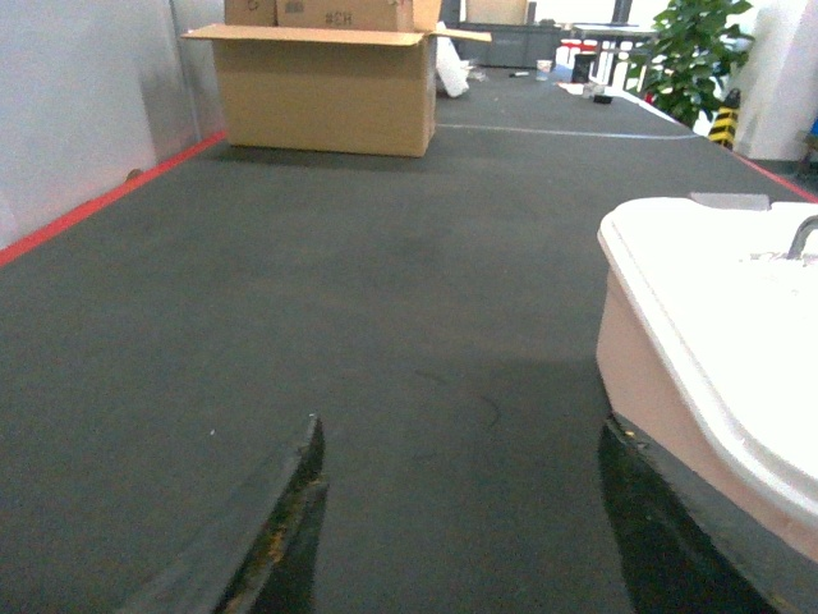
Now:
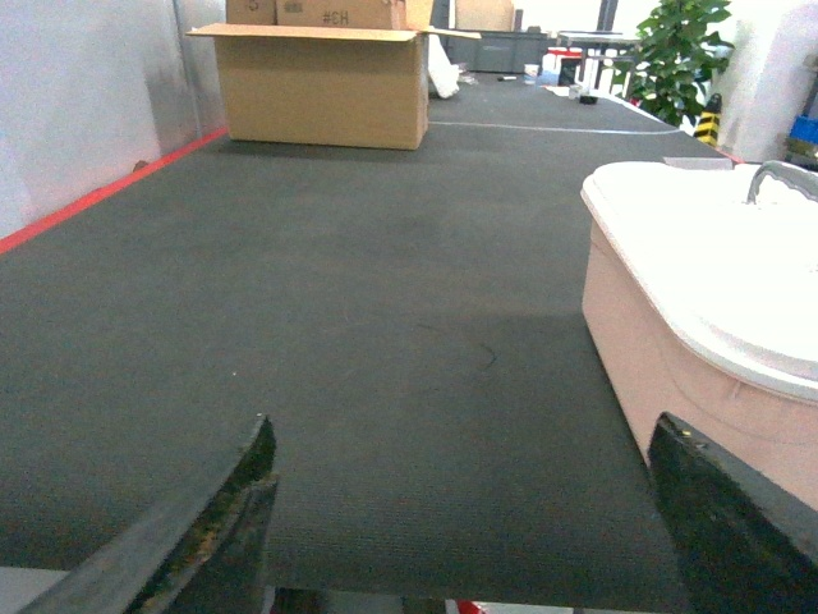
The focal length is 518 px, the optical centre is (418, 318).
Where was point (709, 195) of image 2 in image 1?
[744, 244]
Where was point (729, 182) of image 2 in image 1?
[767, 227]
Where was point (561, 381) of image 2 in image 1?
[572, 446]
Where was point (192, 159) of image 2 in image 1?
[188, 167]
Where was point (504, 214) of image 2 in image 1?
[512, 233]
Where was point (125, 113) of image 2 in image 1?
[117, 121]
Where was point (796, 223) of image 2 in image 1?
out of view
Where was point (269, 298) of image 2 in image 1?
[256, 336]
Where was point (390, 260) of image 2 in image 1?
[389, 289]
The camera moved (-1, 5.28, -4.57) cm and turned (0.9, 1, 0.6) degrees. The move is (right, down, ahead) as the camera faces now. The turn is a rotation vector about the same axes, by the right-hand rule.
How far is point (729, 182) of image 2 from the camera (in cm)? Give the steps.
Match in image 1: (767, 227)
Lens distortion: small
With the camera's turn undone = (767, 227) rotated by (-0.9, -1, -0.6) degrees = (752, 233)
Parallax in y = 233 - 182 = 51 px
Pixels from centre = 233 - 318 = -85 px
Depth = (focal length · move down - pixels from centre · move ahead) / parallax = (518 · 5.28 - (-85) · (-4.57)) / 51 = (2735.04 - 388.45) / 51 = 2346.59 / 51 = 46.0 cm
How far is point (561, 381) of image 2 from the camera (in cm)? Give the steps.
Match in image 1: (572, 446)
Lens distortion: small
With the camera's turn undone = (572, 446) rotated by (-0.9, -1, -0.6) degrees = (564, 452)
Parallax in y = 452 - 381 = 71 px
Pixels from centre = 452 - 318 = 134 px
Depth = (focal length · move down - pixels from centre · move ahead) / parallax = (518 · 5.28 - 134 · (-4.57)) / 71 = (2735.04 - (-612.38)) / 71 = 3347.42 / 71 = 47.1 cm
